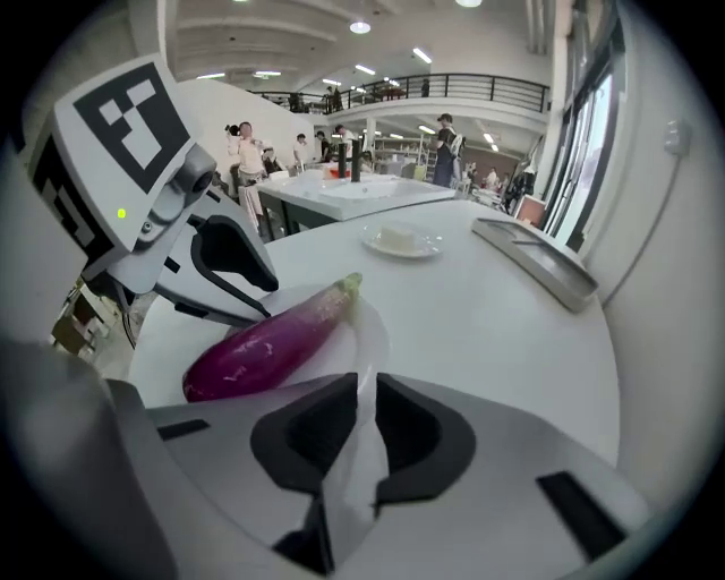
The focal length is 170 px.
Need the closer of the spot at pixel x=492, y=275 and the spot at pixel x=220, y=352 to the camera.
the spot at pixel x=220, y=352
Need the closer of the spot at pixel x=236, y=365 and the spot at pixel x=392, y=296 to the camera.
the spot at pixel x=236, y=365
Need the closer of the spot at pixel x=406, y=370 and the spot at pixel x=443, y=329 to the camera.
the spot at pixel x=406, y=370
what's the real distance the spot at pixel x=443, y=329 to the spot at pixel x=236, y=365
about 18.3 cm
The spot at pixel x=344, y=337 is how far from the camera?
about 15.5 cm
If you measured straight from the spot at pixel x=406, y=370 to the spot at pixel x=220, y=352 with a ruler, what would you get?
about 14.5 cm
